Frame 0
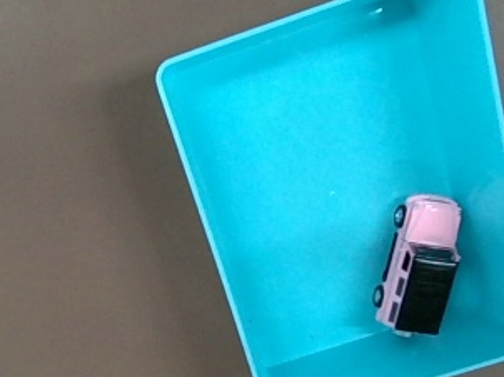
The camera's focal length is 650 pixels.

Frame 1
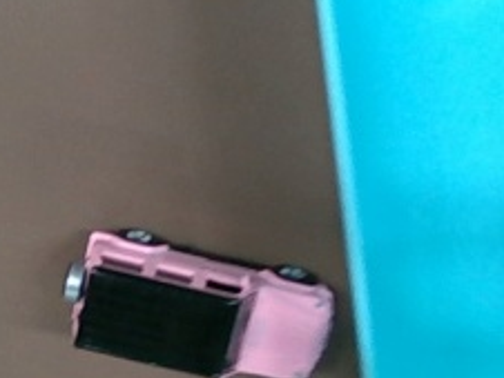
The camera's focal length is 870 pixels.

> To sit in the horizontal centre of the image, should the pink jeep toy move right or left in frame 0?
left
